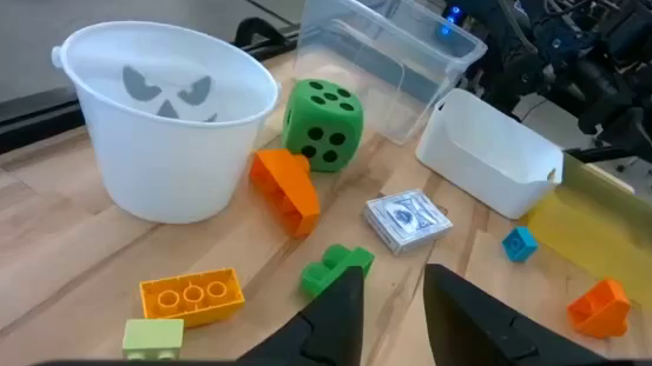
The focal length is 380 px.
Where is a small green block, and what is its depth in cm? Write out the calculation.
Location: (320, 273)
Edges: (301, 280), (369, 252)
Size in pixels = √((369 - 301)² + (280 - 252)²) = 74 px
True size ≈ 6.6 cm
Depth = focal length × true size / size in pixels = 380 × 6.6 / 74 = 33.9 cm
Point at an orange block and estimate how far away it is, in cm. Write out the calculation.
Location: (278, 174)
Edges: (269, 202), (308, 175)
Size in pixels = √((308 - 269)² + (202 - 175)²) = 47 px
True size ≈ 4.8 cm
Depth = focal length × true size / size in pixels = 380 × 4.8 / 47 = 38.8 cm
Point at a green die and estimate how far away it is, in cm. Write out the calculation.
Location: (323, 126)
Edges: (311, 170), (333, 84)
Size in pixels = √((333 - 311)² + (170 - 84)²) = 89 px
True size ≈ 10.2 cm
Depth = focal length × true size / size in pixels = 380 × 10.2 / 89 = 43.6 cm
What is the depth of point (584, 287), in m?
0.489
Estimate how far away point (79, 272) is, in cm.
27.3
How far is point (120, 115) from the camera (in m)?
0.246
